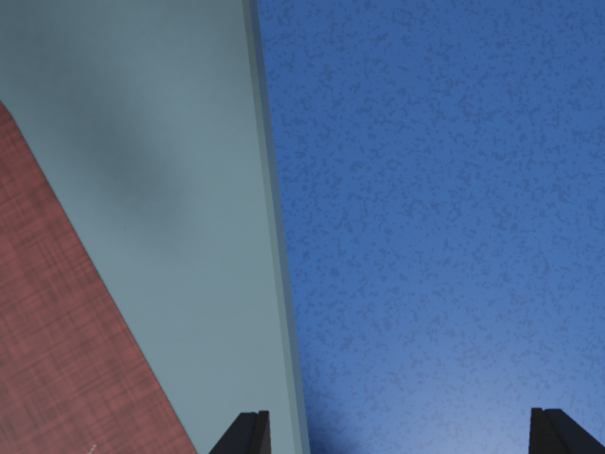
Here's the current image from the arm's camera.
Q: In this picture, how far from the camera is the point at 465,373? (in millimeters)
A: 895 mm.
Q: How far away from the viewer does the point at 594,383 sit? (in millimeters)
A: 881 mm.
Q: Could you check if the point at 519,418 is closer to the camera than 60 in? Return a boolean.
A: True
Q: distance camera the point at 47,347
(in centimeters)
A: 19.0 cm.
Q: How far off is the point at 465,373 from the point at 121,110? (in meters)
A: 0.803 m.
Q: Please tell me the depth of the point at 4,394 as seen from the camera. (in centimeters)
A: 19.0 cm.
